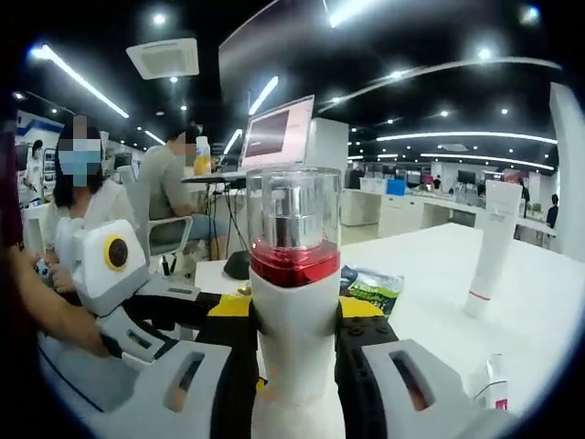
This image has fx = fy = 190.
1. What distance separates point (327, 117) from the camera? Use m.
approximately 4.6m
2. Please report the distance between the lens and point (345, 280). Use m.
approximately 0.3m
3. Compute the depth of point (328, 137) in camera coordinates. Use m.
approximately 4.6m
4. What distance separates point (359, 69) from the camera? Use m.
approximately 2.3m
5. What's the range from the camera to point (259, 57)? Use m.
approximately 2.1m
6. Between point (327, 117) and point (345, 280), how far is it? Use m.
approximately 5.1m
